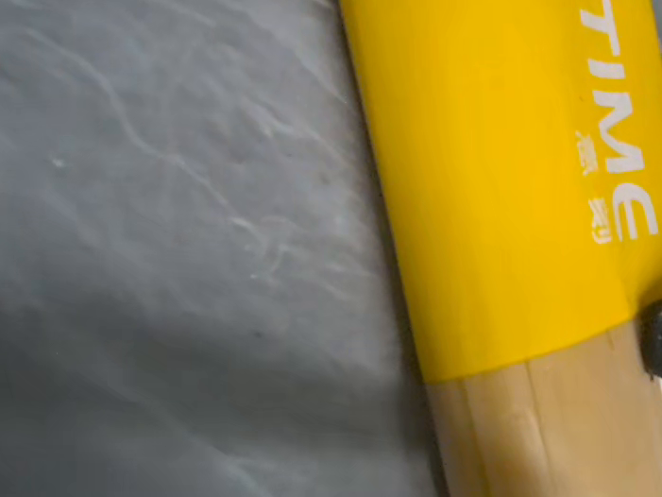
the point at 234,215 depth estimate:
4 inches
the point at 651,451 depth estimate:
5 inches
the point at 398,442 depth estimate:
5 inches
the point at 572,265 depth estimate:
5 inches
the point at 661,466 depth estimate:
5 inches
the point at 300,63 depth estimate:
5 inches
